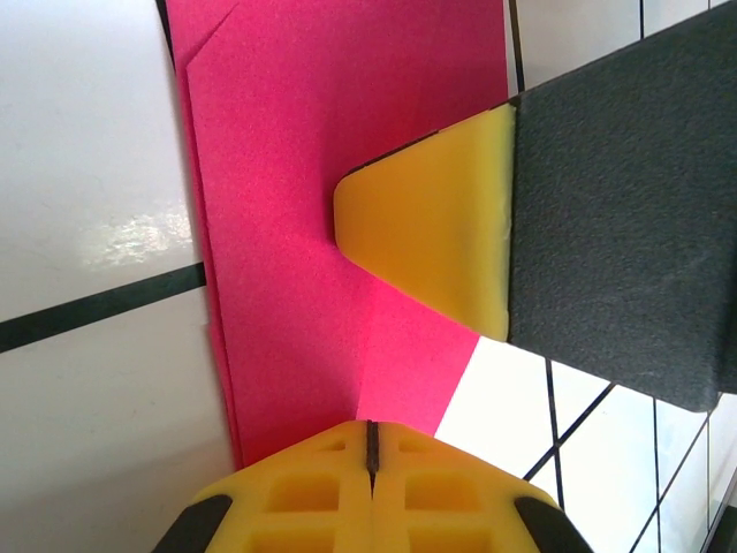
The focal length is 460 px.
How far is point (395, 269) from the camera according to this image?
80 mm

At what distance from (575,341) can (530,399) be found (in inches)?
3.64

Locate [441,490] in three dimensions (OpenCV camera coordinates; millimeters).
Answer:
(12, 34, 73)

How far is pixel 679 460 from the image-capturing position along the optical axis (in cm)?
27.4

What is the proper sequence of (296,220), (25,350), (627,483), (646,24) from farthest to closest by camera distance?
(627,483) > (646,24) > (296,220) > (25,350)

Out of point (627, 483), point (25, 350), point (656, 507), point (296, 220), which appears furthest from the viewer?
point (656, 507)

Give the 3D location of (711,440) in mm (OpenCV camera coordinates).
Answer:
(246, 115, 322)

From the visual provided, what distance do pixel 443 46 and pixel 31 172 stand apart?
0.092 m

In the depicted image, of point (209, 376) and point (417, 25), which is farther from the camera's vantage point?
point (417, 25)

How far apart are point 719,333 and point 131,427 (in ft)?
0.292

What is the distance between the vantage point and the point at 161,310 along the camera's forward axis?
0.073m

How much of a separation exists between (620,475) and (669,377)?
7.01 inches

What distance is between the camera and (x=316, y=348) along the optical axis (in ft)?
0.305

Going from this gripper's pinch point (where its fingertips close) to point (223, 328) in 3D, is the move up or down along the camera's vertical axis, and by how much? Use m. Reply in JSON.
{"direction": "up", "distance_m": 0.025}

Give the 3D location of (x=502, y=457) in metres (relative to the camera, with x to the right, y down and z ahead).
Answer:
(0.043, 0.056, 0.143)

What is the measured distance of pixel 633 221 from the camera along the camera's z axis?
6.2 cm

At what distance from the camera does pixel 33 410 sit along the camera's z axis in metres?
0.063

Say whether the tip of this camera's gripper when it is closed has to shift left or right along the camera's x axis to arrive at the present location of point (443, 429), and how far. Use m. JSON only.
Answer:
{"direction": "right", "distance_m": 0.020}

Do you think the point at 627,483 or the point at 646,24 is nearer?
the point at 646,24

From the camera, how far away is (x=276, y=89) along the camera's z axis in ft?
0.271

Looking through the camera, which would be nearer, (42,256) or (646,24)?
(42,256)

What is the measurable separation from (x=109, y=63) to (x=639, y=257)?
0.265ft

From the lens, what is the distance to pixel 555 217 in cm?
6.3

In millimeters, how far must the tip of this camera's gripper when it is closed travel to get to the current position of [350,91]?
73

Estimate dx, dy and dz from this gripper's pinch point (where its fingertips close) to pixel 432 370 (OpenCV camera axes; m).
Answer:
(0.016, -0.011, 0.023)

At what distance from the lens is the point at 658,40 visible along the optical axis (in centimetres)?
5.7
